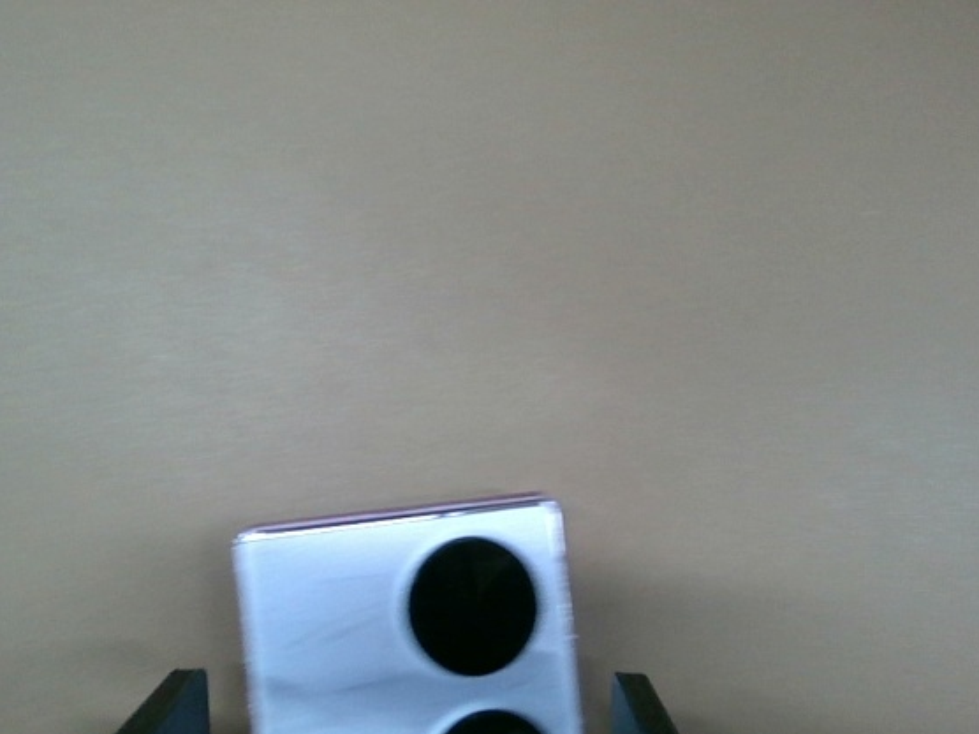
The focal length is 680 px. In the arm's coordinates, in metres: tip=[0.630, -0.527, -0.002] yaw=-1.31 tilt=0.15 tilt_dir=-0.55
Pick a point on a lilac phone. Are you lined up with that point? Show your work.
Lilac phone: at (414, 678)
Going straight down, the gripper lands at: (411, 688)
Offset right in the image ≈ 0.001 m
Offset up in the image ≈ 0.006 m
Image right, in the arm's axes = (cos(yaw), sin(yaw)) = (cos(-1.31), sin(-1.31)) = (0.258, -0.966)
Image up, in the arm's axes = (-sin(yaw), cos(yaw)) = (0.966, 0.258)
Move = offset right × image right + offset up × image up = 0.001 × (0.258, -0.966) + 0.006 × (0.966, 0.258) = (0.006, 0.001) m
New position = tip + move = (0.630, -0.527) + (0.006, 0.001) = (0.636, -0.526) m
Distance to move = √(0.006² + 0.001²) = 0.006 m
Lined up (within 0.02 m)? 0.006 < 0.02, so yes
